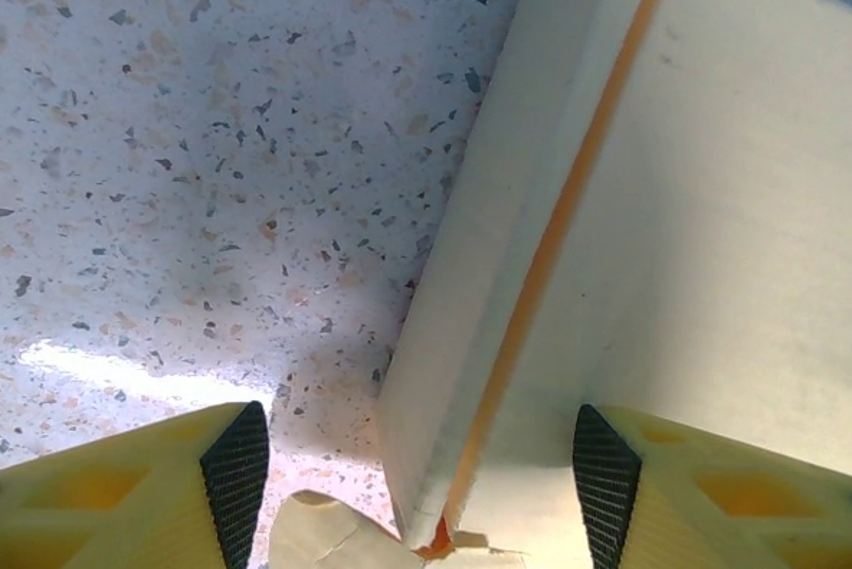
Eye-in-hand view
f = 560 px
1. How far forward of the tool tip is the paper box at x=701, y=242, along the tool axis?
About 15 millimetres.
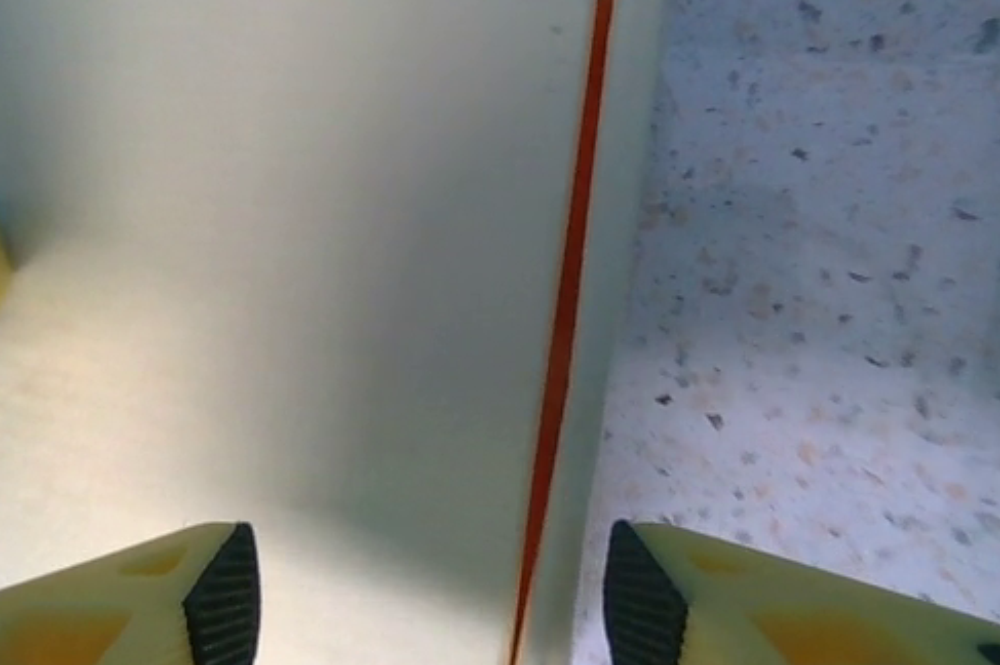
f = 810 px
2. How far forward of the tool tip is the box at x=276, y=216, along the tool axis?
About 32 millimetres.
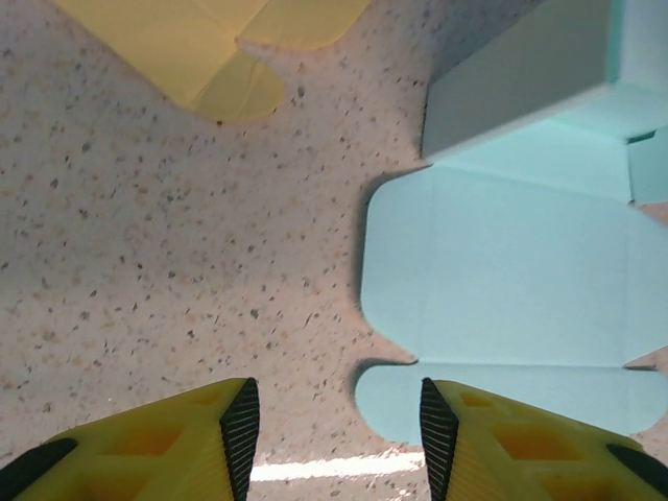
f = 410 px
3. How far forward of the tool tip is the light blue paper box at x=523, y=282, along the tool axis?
About 127 millimetres.
